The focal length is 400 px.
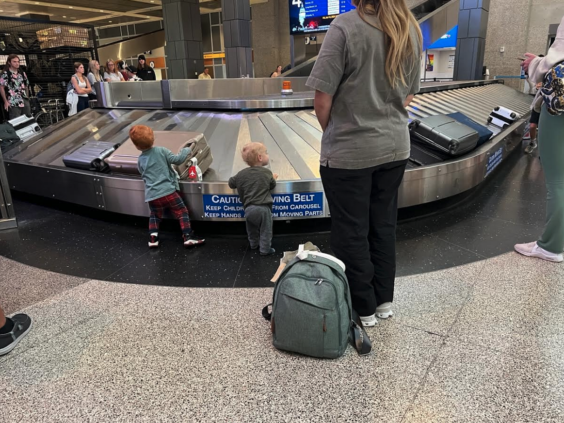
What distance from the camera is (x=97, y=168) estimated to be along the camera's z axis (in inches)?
156

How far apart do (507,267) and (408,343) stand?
1226 millimetres

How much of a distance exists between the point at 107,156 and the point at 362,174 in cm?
310

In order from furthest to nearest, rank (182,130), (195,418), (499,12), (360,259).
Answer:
(499,12) → (182,130) → (360,259) → (195,418)

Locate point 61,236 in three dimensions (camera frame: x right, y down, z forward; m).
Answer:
(-1.99, 0.23, 3.66)

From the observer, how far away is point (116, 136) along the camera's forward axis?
4.62 m

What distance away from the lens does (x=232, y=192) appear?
3353 mm

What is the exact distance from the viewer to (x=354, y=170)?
5.87 ft

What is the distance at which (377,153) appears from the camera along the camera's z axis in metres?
1.80

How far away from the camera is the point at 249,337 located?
6.77 ft

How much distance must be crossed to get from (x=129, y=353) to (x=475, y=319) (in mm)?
1792

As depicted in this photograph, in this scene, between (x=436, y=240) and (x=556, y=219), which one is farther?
(x=436, y=240)

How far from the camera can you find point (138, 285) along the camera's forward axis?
8.83 feet

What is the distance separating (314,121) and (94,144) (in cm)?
239

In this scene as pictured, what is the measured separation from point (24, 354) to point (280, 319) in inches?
50.9

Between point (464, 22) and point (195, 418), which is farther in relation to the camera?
point (464, 22)

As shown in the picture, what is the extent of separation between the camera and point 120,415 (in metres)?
1.58

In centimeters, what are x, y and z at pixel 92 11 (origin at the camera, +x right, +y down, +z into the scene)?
(-1013, -1069, 2163)

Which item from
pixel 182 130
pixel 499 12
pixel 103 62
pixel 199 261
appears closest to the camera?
pixel 199 261

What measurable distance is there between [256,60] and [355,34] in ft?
66.1

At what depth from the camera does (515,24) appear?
46.9 ft

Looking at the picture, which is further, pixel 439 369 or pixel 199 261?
pixel 199 261

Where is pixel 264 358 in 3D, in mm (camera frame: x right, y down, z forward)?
(-82, 689, 1896)
